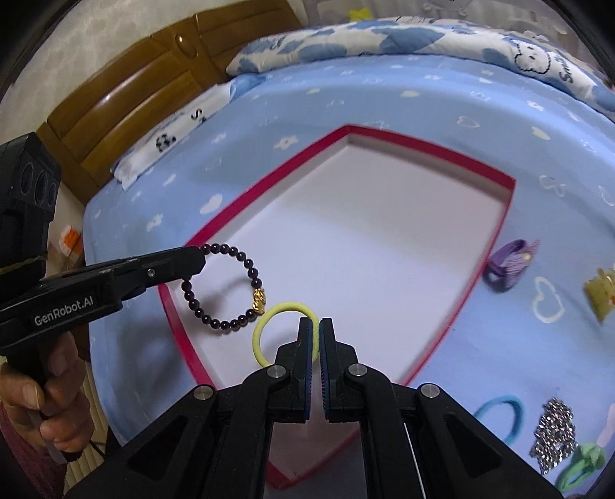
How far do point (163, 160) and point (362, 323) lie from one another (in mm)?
724

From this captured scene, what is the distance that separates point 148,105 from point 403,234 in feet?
4.103

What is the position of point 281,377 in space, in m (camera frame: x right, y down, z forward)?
(-0.010, 0.039, 0.074)

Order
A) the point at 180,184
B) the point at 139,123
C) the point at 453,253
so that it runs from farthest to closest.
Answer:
1. the point at 139,123
2. the point at 180,184
3. the point at 453,253

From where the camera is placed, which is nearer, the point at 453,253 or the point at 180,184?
the point at 453,253

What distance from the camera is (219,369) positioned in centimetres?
15.6

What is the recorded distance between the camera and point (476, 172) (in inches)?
6.85

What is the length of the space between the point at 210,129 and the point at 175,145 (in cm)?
18.0

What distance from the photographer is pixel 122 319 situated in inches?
8.91

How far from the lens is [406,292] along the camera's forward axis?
0.152 metres

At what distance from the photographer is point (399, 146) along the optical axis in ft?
0.747

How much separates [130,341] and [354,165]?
0.331m

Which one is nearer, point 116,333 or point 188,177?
point 116,333

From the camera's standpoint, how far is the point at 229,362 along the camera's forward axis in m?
0.158

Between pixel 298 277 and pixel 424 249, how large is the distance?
100mm

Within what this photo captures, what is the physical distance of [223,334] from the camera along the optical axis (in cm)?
17.4

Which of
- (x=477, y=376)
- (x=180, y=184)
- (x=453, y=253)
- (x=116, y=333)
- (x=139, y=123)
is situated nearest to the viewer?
(x=477, y=376)

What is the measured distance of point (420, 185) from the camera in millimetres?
203

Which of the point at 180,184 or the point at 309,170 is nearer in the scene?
the point at 309,170

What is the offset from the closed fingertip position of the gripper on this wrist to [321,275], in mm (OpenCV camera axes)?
(6, -27, 50)

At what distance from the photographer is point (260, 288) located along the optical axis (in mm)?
184

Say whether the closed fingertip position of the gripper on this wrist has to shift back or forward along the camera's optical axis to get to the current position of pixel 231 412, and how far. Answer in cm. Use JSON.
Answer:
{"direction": "back", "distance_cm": 6.8}

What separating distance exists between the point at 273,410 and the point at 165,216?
371 millimetres

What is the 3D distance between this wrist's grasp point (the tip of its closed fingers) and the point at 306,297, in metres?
0.045

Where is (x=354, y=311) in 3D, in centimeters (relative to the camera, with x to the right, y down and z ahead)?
(2.9, 3.3, 15.5)

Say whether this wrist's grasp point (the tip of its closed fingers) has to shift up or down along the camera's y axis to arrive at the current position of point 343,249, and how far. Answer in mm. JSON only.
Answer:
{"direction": "up", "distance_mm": 47}

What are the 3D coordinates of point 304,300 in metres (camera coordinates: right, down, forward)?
(-0.006, 0.027, 0.171)
